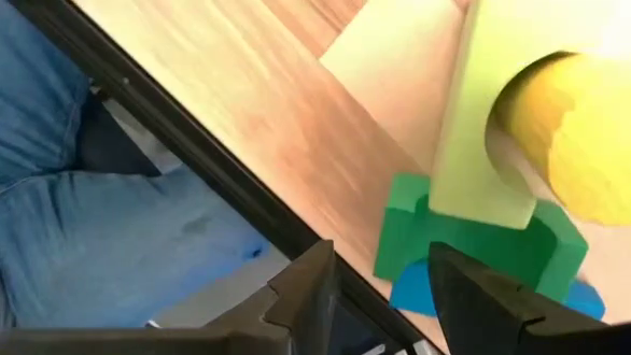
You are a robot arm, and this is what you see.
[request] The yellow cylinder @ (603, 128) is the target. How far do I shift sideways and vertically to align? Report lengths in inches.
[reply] Right by 1.2 inches, then up by 1.8 inches
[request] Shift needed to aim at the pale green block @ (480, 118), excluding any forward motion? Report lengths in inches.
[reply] Right by 0.9 inches, then up by 1.7 inches
